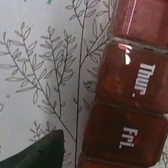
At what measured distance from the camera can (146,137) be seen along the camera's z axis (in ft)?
0.451

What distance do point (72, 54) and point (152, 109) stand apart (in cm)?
5.0

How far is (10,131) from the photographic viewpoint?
161 millimetres

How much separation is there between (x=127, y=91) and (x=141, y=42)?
0.023m

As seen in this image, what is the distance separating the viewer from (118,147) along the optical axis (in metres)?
0.139

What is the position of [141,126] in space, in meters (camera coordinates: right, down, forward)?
(0.028, 0.020, 0.136)

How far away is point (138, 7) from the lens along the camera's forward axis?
13.2 cm

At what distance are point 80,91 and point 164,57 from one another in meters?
0.049

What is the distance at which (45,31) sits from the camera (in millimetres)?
151

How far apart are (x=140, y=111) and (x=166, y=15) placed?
1.81 inches

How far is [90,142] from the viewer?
13.9 cm

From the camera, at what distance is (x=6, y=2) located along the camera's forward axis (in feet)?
0.488

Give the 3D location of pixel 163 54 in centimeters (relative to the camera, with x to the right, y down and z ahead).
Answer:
(3.7, -1.4, 13.1)

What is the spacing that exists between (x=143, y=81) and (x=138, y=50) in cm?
1.4

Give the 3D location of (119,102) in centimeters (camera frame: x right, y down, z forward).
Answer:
(1.7, 0.9, 13.5)

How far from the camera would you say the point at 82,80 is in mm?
156

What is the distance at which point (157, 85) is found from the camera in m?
0.132

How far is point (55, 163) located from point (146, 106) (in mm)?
49
